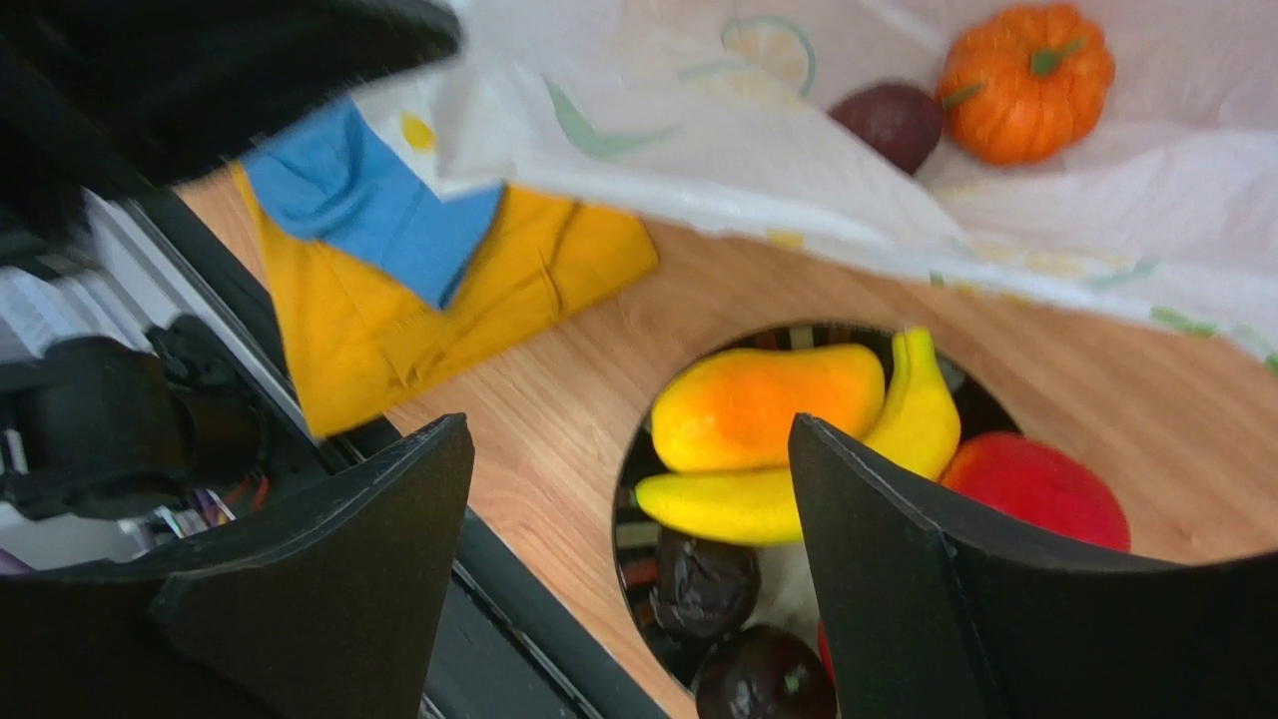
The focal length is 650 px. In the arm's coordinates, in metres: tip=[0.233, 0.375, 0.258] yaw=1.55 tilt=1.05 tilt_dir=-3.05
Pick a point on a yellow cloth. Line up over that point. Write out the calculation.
Yellow cloth: at (450, 300)
Going straight down, the gripper lands at: (703, 445)
Offset right in the picture ≈ -0.161 m
Offset up in the picture ≈ 0.094 m
Picture right, in the arm's axes = (cos(yaw), sin(yaw)) = (cos(1.55), sin(1.55)) = (0.021, 1.000)
Picture up, in the arm's axes = (-sin(yaw), cos(yaw)) = (-1.000, 0.021)
Move = offset right · picture right + offset up · picture up = -0.161 · (0.021, 1.000) + 0.094 · (-1.000, 0.021) = (-0.097, -0.159) m
Goal = tip + move = (0.233, 0.375) + (-0.097, -0.159) = (0.136, 0.216) m
Distance to move = √((-0.097)² + (-0.159)²) = 0.186 m
Lined up to begin with (within 0.02 m)? 0.186 ≥ 0.02, so no
